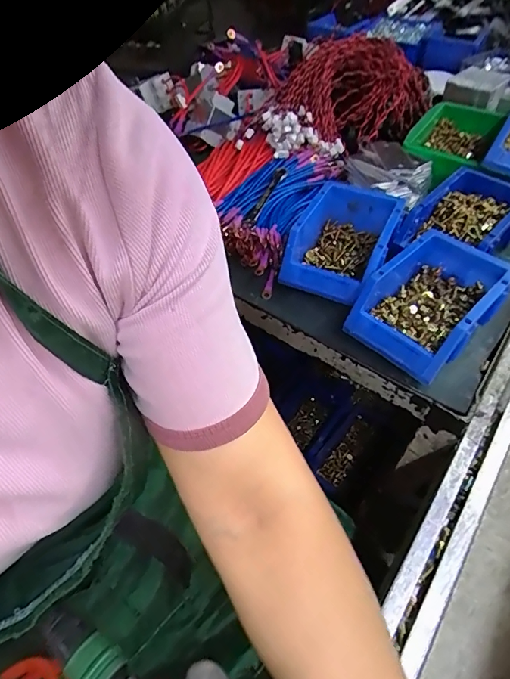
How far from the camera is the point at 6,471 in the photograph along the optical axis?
20.1 cm

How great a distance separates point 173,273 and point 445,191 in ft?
1.560

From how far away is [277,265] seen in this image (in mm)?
527

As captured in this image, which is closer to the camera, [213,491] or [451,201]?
[213,491]

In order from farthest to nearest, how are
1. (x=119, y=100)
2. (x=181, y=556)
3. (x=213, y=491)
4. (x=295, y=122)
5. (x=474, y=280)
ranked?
(x=295, y=122)
(x=474, y=280)
(x=181, y=556)
(x=213, y=491)
(x=119, y=100)

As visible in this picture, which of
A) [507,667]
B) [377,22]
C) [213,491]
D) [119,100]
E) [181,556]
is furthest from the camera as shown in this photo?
[377,22]

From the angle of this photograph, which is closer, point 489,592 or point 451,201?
point 489,592

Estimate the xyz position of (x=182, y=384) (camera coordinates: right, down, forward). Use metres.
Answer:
(-0.038, 0.023, 0.222)

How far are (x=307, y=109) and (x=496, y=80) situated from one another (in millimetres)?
337

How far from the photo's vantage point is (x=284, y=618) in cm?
24.2

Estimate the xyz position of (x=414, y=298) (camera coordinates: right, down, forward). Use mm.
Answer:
(178, -46, 476)

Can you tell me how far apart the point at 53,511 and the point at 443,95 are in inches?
32.31

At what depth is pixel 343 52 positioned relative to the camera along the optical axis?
2.176 ft

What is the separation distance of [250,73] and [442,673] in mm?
839

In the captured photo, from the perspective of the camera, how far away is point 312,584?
0.244 metres

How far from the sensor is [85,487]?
0.773 feet

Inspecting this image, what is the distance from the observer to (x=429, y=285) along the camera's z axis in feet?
1.606

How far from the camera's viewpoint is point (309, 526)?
0.811 ft

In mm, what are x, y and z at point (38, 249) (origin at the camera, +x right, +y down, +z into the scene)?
(-89, -37, 176)

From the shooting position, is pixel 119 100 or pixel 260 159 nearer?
pixel 119 100

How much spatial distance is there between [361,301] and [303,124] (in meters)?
0.346

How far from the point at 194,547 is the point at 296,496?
0.813 ft

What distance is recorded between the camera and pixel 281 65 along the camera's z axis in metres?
0.781
